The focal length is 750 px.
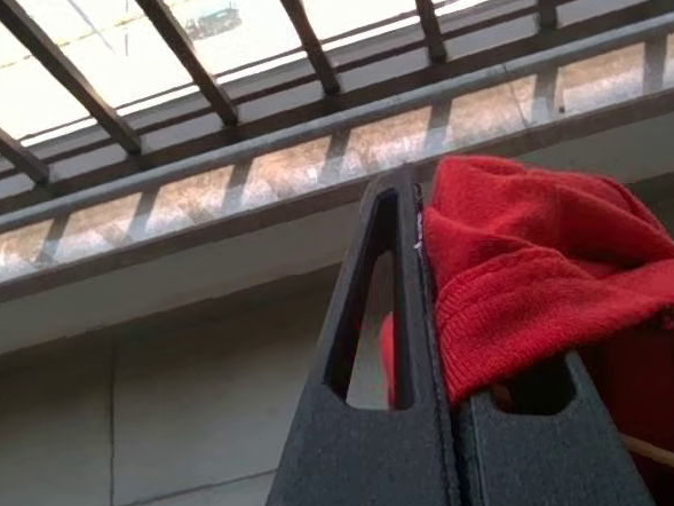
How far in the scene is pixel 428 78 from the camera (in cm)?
84.8

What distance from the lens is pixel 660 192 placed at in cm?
101.3

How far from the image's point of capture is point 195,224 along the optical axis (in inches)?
35.48

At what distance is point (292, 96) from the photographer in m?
0.871

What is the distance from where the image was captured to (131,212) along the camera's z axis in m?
0.937

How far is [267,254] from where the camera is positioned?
3.294 ft

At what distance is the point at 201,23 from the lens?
80.0 centimetres

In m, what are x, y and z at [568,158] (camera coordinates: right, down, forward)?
(0.286, -0.117, 0.907)

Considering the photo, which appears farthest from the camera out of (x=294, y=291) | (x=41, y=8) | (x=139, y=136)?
(x=294, y=291)

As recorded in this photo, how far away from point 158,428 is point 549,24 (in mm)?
771

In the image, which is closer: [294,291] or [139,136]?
[139,136]

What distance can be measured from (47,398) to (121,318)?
0.202 m

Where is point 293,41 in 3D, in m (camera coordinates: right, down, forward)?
(-0.051, -0.244, 0.852)

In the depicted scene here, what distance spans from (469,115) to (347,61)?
0.156 m

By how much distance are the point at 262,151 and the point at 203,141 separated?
0.240ft

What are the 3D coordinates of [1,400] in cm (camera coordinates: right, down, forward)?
(-53.5, 23.4, 120.7)

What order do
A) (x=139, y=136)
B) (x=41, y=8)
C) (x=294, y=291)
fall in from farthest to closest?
(x=294, y=291) → (x=139, y=136) → (x=41, y=8)

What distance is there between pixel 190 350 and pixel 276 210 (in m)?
0.354

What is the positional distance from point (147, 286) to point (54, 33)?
380 millimetres

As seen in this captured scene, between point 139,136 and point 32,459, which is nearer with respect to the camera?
point 139,136

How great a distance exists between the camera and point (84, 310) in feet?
3.512

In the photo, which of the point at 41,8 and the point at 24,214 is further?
the point at 24,214

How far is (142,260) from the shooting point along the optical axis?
3.094 ft
